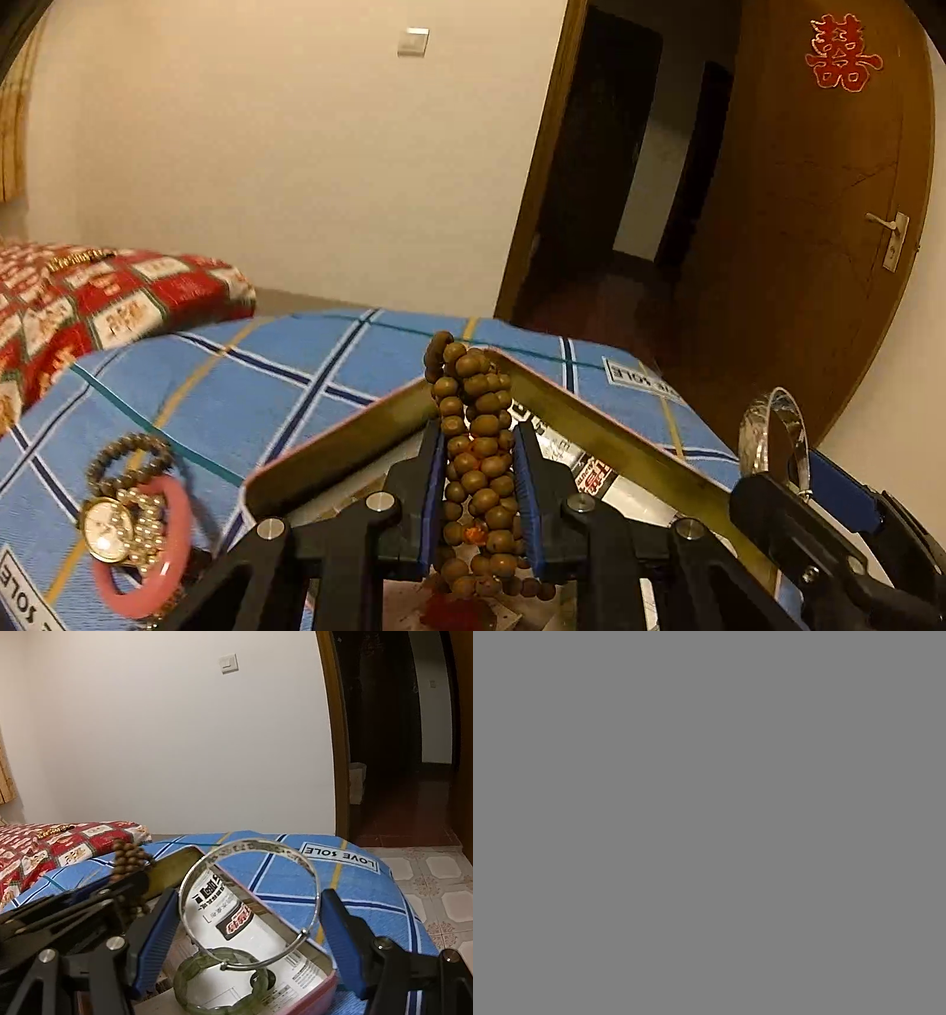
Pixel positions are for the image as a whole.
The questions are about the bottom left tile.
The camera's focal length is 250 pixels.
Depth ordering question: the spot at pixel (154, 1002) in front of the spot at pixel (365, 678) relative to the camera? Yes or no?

Yes.

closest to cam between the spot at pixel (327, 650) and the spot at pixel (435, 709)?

The spot at pixel (327, 650).

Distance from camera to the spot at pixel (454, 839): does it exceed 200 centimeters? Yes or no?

No.

